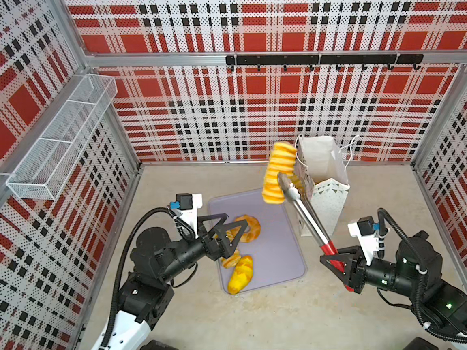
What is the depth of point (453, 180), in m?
1.052
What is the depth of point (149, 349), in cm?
66.3
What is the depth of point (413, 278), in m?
0.538
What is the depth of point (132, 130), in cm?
114.5
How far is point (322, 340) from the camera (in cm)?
81.0
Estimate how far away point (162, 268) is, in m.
0.543
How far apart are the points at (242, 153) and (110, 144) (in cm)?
50.9
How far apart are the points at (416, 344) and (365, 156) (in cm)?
76.7
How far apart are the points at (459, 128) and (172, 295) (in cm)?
103.9
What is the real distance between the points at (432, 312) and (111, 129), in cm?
111.0
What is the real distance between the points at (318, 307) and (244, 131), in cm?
69.5
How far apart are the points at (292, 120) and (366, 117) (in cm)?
27.7
